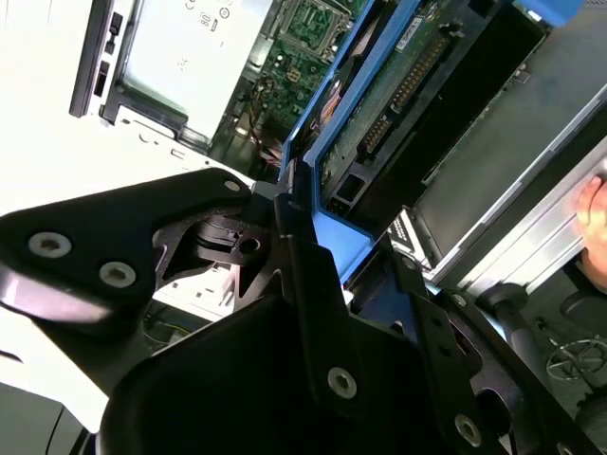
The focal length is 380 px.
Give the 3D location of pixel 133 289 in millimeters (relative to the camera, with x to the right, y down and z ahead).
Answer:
(-30, 11, 66)

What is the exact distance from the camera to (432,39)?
4.36 inches

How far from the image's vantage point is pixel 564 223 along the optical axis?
522 millimetres

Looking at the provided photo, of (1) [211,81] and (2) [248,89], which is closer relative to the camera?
(1) [211,81]

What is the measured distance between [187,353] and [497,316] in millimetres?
617

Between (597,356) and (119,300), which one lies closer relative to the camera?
(119,300)

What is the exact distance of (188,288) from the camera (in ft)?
1.953

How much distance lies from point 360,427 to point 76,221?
0.066 meters

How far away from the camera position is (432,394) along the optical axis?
2.96 inches

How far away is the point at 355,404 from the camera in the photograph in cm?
6.4

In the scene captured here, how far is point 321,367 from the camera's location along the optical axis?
0.219 ft

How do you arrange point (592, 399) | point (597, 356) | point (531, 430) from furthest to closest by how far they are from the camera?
point (597, 356)
point (592, 399)
point (531, 430)

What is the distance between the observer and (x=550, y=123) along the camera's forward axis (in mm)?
308

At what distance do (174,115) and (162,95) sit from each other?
0.016 m

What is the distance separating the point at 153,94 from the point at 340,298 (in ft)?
0.839

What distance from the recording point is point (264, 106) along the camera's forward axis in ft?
1.366

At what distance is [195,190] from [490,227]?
0.296 m

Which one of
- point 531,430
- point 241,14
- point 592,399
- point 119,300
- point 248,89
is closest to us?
point 119,300

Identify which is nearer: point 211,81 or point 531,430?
point 531,430

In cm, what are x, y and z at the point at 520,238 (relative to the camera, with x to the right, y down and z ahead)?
(31.4, 1.8, 53.6)

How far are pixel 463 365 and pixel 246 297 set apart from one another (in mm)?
58

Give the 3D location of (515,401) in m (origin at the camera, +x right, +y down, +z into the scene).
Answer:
(0.054, 0.045, 0.094)

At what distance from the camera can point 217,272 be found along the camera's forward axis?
1.812ft
